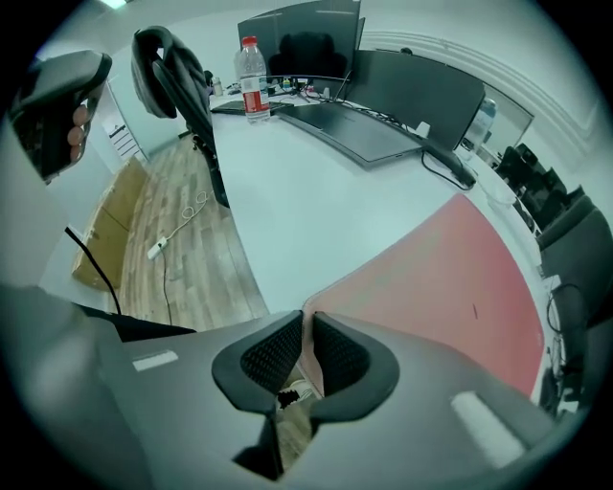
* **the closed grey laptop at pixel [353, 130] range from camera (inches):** 10
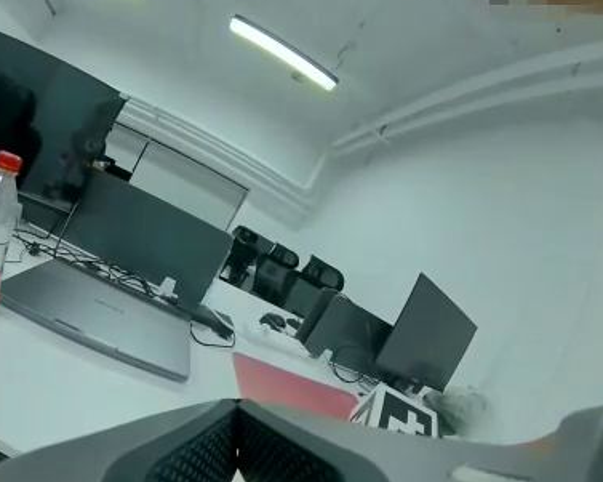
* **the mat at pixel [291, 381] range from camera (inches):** 22
